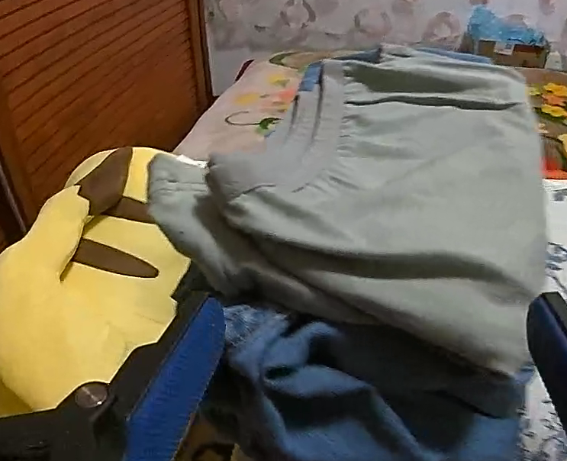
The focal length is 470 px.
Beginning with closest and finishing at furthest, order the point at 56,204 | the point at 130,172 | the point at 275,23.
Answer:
the point at 56,204 < the point at 130,172 < the point at 275,23

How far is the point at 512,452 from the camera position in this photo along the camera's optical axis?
0.178m

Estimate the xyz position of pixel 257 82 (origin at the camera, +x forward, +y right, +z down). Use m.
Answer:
(1.152, -0.073, -0.369)

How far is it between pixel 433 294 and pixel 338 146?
10.4 centimetres

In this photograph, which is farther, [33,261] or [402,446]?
[33,261]

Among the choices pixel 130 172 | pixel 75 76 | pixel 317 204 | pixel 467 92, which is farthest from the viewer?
pixel 75 76

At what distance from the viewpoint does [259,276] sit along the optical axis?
0.151 metres

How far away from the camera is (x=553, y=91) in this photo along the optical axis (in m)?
1.126

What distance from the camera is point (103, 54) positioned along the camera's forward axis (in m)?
0.754

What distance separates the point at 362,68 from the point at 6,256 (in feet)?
1.091

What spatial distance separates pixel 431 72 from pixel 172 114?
88.0 centimetres

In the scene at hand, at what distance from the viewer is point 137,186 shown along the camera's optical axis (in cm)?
46.2

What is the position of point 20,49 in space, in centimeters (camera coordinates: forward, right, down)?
(55.0, -37.8, -23.2)

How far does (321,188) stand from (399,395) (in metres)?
0.084

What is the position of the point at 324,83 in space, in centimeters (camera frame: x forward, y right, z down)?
(27.4, 2.3, -8.8)

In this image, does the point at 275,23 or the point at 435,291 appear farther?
the point at 275,23

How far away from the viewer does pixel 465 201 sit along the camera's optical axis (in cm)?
18.0

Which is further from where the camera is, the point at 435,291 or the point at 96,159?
the point at 96,159

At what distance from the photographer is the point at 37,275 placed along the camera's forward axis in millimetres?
370

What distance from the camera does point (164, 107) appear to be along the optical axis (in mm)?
1011

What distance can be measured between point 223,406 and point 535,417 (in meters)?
0.157

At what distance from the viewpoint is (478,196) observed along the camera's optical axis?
18.2 cm

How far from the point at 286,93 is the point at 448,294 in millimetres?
1016
